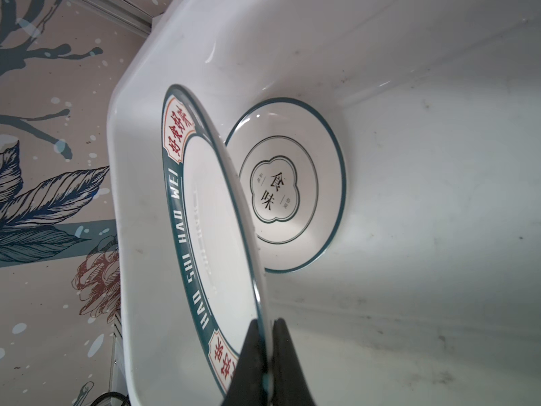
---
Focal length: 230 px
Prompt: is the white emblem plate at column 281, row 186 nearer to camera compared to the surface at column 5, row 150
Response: yep

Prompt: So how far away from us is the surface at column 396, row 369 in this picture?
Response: 20.7 centimeters

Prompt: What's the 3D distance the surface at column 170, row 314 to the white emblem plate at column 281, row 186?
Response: 18.9 centimeters

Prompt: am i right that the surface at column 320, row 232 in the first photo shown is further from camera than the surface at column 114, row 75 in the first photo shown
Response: nope

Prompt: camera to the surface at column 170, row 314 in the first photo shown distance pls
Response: 26.5 centimeters

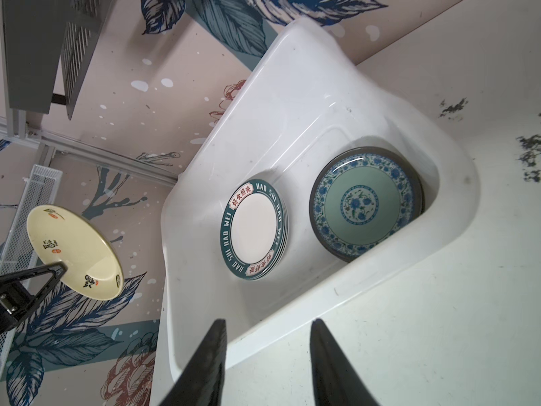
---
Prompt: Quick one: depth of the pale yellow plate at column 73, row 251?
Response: 33.5 centimeters

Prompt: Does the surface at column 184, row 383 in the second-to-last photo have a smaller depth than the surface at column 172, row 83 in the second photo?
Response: yep

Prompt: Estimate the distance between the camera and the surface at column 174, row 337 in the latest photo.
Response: 35.7 centimeters

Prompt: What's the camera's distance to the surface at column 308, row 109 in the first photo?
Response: 22.8 centimeters

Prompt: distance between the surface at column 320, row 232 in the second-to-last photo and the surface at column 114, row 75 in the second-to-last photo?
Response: 59.2 centimeters

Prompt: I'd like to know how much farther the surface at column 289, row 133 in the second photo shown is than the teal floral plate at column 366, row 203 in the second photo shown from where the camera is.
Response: 11.0 centimeters

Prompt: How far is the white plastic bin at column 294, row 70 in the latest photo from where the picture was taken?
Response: 34.4 centimeters

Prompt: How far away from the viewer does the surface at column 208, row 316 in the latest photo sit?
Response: 41.8 centimeters

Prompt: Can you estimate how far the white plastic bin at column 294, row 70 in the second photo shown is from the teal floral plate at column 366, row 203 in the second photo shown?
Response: 21.4 centimeters

